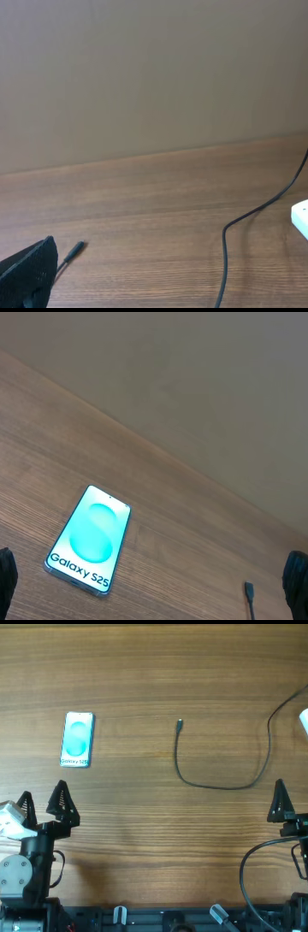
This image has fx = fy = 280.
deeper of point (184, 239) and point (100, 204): Point (100, 204)
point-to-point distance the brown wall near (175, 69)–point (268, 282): 425 mm
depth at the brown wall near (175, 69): 562 mm
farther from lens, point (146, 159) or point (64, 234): Point (146, 159)
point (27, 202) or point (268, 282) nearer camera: Point (268, 282)
